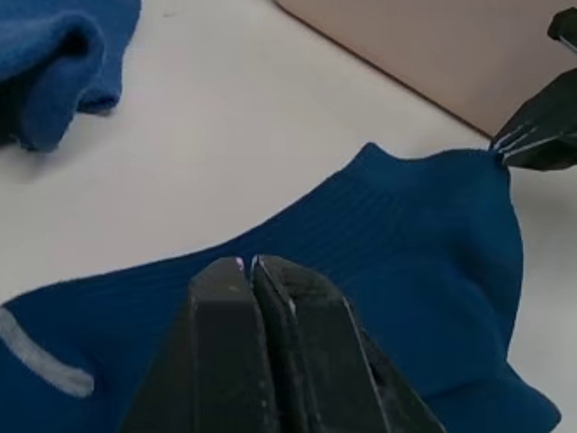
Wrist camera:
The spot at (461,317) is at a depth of 0.224 m.
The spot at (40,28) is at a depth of 0.212 m.
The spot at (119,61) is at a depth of 0.319 m.
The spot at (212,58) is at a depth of 0.376 m.
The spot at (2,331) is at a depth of 0.180 m.
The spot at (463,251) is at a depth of 0.238 m.
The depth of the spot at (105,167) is 0.267 m.
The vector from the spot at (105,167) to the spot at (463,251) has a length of 0.137 m.
